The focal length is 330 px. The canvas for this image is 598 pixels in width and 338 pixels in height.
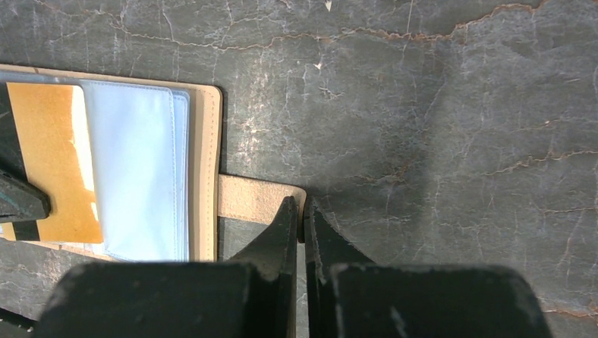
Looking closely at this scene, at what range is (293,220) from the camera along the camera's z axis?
114 mm

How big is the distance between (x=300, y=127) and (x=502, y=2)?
0.296ft

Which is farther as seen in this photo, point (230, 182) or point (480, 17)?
point (230, 182)

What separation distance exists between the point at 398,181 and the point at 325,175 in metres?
0.032

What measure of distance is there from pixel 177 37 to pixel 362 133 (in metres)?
0.095

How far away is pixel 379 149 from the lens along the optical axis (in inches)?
5.52

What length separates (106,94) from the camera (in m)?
0.156

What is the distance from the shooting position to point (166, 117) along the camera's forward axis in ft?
0.492

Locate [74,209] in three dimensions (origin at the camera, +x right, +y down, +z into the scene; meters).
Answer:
(-0.120, 0.022, 0.177)

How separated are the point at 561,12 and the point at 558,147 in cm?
4.9

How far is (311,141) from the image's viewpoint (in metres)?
0.146

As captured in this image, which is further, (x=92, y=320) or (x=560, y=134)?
(x=560, y=134)

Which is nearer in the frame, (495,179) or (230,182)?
(495,179)

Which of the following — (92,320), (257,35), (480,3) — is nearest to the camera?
(92,320)

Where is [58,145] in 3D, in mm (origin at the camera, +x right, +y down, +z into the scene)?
(-122, -12, 168)

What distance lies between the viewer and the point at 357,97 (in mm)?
137

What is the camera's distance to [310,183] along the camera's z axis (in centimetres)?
15.1

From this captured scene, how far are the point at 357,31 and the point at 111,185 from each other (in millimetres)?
140

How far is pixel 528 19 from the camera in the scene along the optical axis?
116mm

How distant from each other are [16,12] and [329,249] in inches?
7.85

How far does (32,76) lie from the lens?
0.558ft

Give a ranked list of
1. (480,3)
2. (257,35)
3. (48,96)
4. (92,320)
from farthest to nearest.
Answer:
(48,96) → (257,35) → (480,3) → (92,320)

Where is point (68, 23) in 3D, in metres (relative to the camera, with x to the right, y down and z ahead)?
(-0.114, -0.072, 0.162)
